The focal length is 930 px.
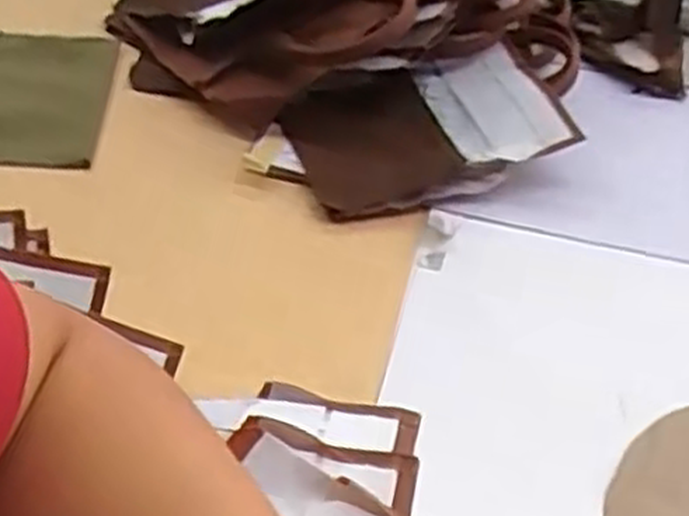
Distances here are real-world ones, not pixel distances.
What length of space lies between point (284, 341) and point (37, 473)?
1.145ft

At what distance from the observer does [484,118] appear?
0.788 m

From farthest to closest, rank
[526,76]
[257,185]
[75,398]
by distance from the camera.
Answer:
[526,76] → [257,185] → [75,398]

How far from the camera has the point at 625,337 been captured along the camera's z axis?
0.663 meters

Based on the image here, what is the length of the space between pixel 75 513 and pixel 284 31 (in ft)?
1.802

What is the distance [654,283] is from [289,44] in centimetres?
35.4

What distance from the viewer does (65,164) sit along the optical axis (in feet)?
2.420

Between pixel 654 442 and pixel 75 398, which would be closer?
pixel 75 398

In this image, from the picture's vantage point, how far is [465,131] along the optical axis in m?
0.775

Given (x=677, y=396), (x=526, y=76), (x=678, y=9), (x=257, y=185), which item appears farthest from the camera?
(x=678, y=9)

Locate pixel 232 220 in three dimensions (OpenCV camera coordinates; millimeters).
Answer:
(-85, -28, 718)

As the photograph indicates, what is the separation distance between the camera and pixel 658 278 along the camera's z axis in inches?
27.27

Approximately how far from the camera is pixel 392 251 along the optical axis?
0.697 meters

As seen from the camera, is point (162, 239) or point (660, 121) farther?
point (660, 121)

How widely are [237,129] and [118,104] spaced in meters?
0.107

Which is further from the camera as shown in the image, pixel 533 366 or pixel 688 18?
pixel 688 18

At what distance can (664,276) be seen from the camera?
693 millimetres

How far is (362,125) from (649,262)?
25.6 centimetres

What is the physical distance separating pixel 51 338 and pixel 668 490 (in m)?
0.390

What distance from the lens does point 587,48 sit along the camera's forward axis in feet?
3.102

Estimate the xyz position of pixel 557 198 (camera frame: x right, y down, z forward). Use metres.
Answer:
(0.176, -0.049, 0.764)

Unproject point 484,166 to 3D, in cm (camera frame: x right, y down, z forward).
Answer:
(11.3, -7.4, 74.9)

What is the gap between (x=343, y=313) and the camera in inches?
26.26
